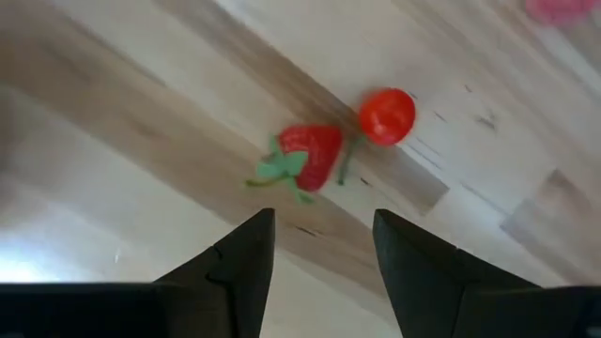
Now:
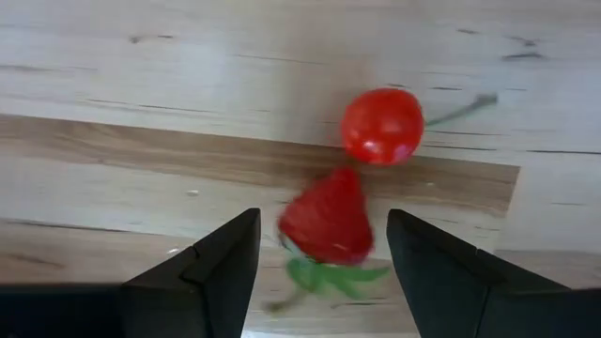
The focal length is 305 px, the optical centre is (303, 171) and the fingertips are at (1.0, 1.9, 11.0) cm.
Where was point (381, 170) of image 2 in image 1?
[372, 143]
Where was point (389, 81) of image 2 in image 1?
[410, 91]
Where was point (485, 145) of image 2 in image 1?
[437, 163]
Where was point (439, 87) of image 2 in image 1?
[435, 113]
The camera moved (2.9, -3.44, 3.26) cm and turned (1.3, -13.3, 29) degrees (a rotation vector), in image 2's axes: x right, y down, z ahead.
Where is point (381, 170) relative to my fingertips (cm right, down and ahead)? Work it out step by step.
Match in image 1: (372, 143)
Lens distortion: small
Corrected for the turn = (372, 143) rotated by (-1.3, 13.3, -29) degrees = (425, 97)
Disparity in y = 97 − 170 = -73 px
Pixels from centre = 97 − 171 = -74 px
Depth = (focal length × move down − pixels from centre × move ahead) / disparity = (305 × (-3.44) − (-74) × 3.26) / (-73) = (-1049.2 − (-241.24)) / (-73) = -807.96 / (-73) = 11.1 cm
Right of the camera = (x − centre x) × depth / focal length = (381 − 303) × 11.1 / 305 = 2.8 cm
Down from the camera = (y − centre y) × depth / focal length = (170 − 171) × 11.1 / 305 = 0.0 cm
Offset = (right, down, depth) − fingertips = (2.8, 0.0, 11.1) − (1.0, 1.9, 11.0) = (1.8, -1.9, 0.1) cm
Would closing now pinch that exact spot? maybe
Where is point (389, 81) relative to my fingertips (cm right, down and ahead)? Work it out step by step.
Match in image 1: (410, 91)
Lens distortion: small
Corrected for the turn = (410, 91) rotated by (-1.3, 13.3, -29) degrees = (435, 27)
Disparity in y = 27 − 81 = -54 px
Pixels from centre = 27 − 171 = -144 px
Depth = (focal length × move down − pixels from centre × move ahead) / disparity = (305 × (-3.44) − (-144) × 3.26) / (-54) = (-1049.2 − (-469.44)) / (-54) = -579.76 / (-54) = 10.7 cm
Right of the camera = (x − centre x) × depth / focal length = (389 − 303) × 10.7 / 305 = 3.0 cm
Down from the camera = (y − centre y) × depth / focal length = (81 − 171) × 10.7 / 305 = -3.2 cm
Offset = (right, down, depth) − fingertips = (3.0, -3.2, 10.7) − (1.0, 1.9, 11.0) = (2.0, -5.1, -0.3) cm
Would closing now pinch that exact spot? no
